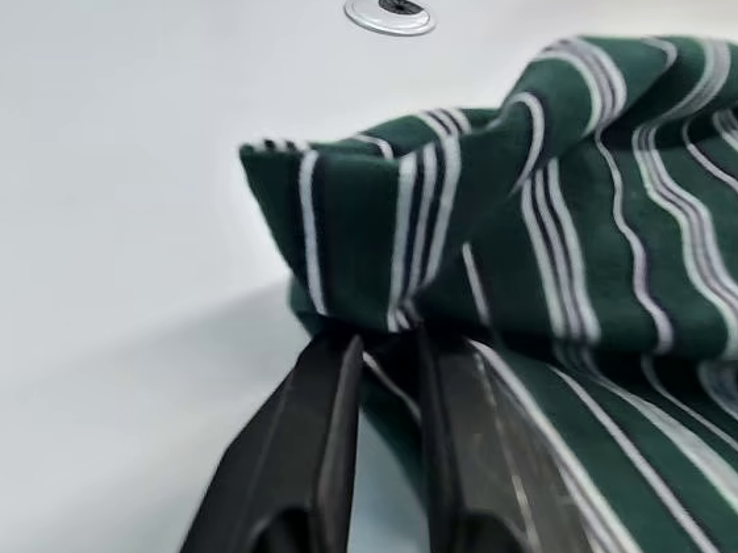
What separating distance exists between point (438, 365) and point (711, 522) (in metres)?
0.07

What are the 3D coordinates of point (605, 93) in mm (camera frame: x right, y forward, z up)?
(53, 90, 41)

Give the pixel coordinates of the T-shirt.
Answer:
[565,252]

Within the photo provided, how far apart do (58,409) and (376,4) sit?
0.953 feet

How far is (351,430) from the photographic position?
6.7cm

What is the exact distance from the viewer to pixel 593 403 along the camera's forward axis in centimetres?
9.3

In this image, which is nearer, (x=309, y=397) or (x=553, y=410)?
(x=309, y=397)

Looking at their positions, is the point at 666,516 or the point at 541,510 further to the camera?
the point at 666,516

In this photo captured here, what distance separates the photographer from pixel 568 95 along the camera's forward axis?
8.3 centimetres

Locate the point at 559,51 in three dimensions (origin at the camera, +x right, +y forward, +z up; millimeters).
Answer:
(41, 87, 48)

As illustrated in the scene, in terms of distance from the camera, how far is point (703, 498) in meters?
0.09

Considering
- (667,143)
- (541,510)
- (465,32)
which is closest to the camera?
(541,510)

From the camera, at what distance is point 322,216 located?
0.07m

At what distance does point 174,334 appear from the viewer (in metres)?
0.12

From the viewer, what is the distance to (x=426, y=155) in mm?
68

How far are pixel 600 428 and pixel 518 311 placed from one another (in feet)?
0.10

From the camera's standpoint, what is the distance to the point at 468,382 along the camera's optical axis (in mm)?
66

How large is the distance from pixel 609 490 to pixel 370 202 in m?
0.08
